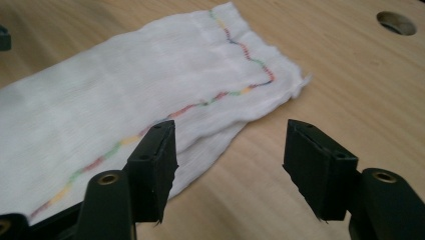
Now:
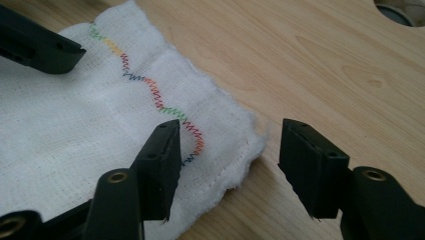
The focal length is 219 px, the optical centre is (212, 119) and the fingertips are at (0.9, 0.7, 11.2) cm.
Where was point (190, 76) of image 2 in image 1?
[264, 45]
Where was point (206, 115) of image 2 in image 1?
[275, 65]
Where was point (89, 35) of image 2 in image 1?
[208, 16]
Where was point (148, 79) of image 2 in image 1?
[241, 44]
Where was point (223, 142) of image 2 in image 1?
[284, 78]
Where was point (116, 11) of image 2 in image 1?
[223, 6]
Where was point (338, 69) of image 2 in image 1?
[351, 54]
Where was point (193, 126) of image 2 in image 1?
[268, 69]
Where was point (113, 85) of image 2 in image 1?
[222, 43]
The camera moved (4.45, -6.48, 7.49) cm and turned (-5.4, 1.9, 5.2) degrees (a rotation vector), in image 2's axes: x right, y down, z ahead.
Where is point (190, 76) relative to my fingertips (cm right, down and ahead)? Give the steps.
Same point in image 1: (264, 45)
Lens distortion: small
Corrected for the turn = (264, 45) rotated by (5.4, -1.9, -5.2) degrees = (250, 18)
Parallax in x = 250 - 190 = 60 px
Pixels from centre = 250 - 212 = 38 px
Depth = (focal length * move right - pixels from centre * move ahead) / parallax = (219 * 4.45 - 38 * 7.49) / 60 = (974.55 - 284.62) / 60 = 689.93 / 60 = 11.5 cm
Right of the camera = (x - centre x) * depth / focal length = (190 - 212) * 11.5 / 219 = -1.2 cm
Down from the camera = (y - centre y) * depth / focal length = (76 - 119) * 11.5 / 219 = -2.3 cm
From the fingertips = (right, down, depth) - fingertips = (-1.2, -2.3, 11.5) - (0.9, 0.7, 11.2) = (-2.1, -3.0, 0.3) cm
Would closing now pinch that exact spot? no
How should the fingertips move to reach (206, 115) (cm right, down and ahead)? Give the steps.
Same point in image 1: (275, 65)
Lens distortion: small
Corrected for the turn = (275, 65) rotated by (5.4, -1.9, -5.2) degrees = (263, 38)
Parallax in y = 38 - 115 = -77 px
Pixels from centre = 38 - 119 = -81 px
Depth = (focal length * move down - pixels from centre * move ahead) / parallax = (219 * (-6.48) - (-81) * 7.49) / (-77) = (-1419.12 - (-606.69)) / (-77) = -812.43 / (-77) = 10.6 cm
Right of the camera = (x - centre x) * depth / focal length = (206 - 212) * 10.6 / 219 = -0.3 cm
Down from the camera = (y - centre y) * depth / focal length = (115 - 119) * 10.6 / 219 = -0.2 cm
From the fingertips = (right, down, depth) - fingertips = (-0.3, -0.2, 10.6) - (0.9, 0.7, 11.2) = (-1.2, -0.9, -0.6) cm
Would closing now pinch that exact spot? maybe
